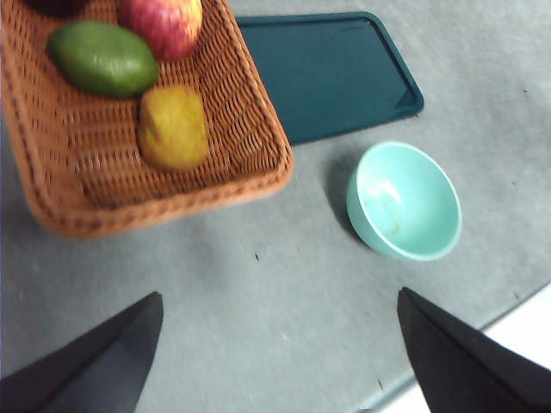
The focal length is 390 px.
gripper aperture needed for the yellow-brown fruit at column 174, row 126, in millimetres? 54 millimetres or so.
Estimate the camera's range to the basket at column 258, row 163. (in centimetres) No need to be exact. Approximately 35 centimetres.
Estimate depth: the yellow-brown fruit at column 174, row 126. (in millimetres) Somewhere near 307 millimetres.
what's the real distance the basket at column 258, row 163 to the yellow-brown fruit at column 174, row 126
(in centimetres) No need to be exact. ~8 centimetres
